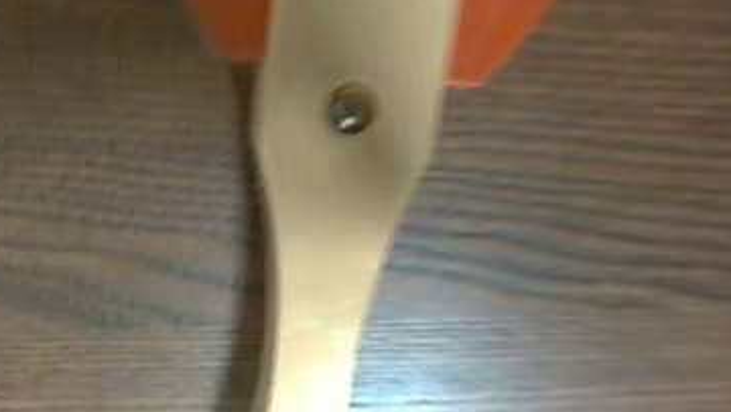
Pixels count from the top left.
The z-distance from the camera to the surface at (719,339) is 18.6 centimeters.
The distance from the camera to the surface at (620,155) comes out to 16.6 centimeters.
Looking at the surface at (421,203) and the surface at (719,208), the camera sits closer to the surface at (421,203).
Of the surface at (120,232) and the surface at (518,268), nearest the camera position is the surface at (120,232).
From the lens, the surface at (407,61) is about 12.8 centimeters away.
